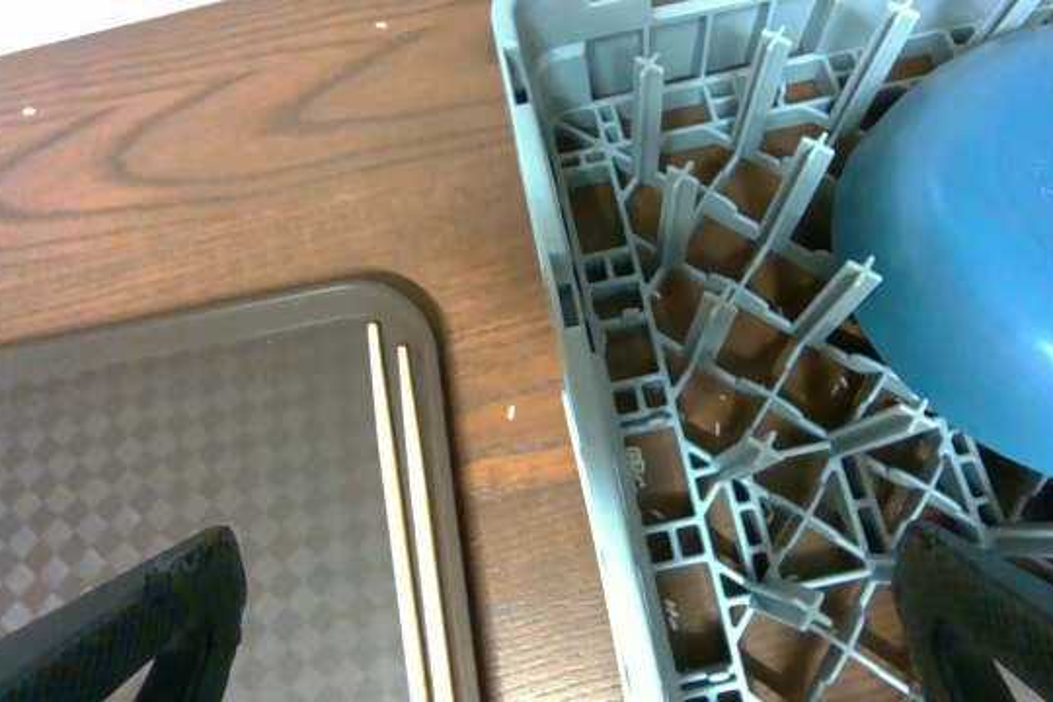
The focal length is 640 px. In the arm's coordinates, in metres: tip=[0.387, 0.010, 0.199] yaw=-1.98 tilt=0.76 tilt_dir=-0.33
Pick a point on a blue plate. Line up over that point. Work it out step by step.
Blue plate: pixel (1018, 201)
Going straight down, the gripper lands at: (601, 571)
Gap right in the picture ~ 0.147 m
Gap up in the picture ~ 0.121 m
Picture right, in the arm's axes = (cos(yaw), sin(yaw)) = (cos(-1.98), sin(-1.98)) = (-0.398, -0.917)
Picture up, in the arm's axes = (-sin(yaw), cos(yaw)) = (0.917, -0.398)
Move = gap right * picture right + gap up * picture up = 0.147 * (-0.398, -0.917) + 0.121 * (0.917, -0.398) = (0.052, -0.183) m
Target = tip + move = (0.387, 0.010) + (0.052, -0.183) = (0.439, -0.173) m
Distance to move = sqrt(0.052**2 + (-0.183)**2) = 0.190 m
Lined up before moving (within 0.02 m)? 0.190 >= 0.02, so no
